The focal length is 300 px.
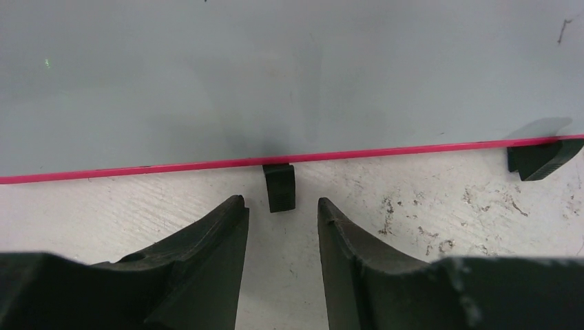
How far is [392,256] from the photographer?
0.253ft

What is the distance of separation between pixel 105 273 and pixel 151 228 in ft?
0.422

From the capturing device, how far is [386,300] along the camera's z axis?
49 mm

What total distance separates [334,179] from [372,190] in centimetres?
2.3

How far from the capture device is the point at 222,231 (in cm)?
9.8

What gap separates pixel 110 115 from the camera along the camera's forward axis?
13.1 cm

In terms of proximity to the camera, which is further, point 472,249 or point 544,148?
point 472,249

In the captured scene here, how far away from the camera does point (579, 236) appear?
0.584 feet

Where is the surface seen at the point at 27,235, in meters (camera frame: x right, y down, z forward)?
(-0.139, 0.035, 0.156)

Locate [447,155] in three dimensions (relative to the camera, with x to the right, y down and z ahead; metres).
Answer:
(0.090, -0.008, 0.171)

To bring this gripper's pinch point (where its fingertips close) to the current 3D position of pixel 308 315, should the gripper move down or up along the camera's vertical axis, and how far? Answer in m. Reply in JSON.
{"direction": "down", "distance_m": 0.066}

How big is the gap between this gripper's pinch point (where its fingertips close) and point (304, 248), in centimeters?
3.5

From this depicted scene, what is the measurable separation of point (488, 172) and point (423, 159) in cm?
4.1

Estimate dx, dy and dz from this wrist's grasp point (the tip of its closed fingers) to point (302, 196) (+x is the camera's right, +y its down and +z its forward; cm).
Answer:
(1.2, -0.2, 1.6)

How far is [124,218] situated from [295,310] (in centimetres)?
10.6

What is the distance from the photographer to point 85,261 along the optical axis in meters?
0.158

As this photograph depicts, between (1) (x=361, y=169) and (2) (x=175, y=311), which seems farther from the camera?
(1) (x=361, y=169)

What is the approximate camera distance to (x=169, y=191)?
16.0 cm

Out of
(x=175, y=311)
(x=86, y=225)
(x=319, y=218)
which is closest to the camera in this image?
(x=175, y=311)

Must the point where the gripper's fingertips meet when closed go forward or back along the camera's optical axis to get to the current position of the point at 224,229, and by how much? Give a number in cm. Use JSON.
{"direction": "back", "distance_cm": 5.0}

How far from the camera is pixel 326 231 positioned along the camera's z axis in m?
0.108

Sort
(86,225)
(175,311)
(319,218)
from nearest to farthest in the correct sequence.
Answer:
(175,311)
(319,218)
(86,225)

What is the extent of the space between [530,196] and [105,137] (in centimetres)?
23.3

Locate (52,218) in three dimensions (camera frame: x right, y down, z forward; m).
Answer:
(-0.126, 0.027, 0.156)

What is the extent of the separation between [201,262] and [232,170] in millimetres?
90

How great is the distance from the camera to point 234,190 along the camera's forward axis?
16.3 cm
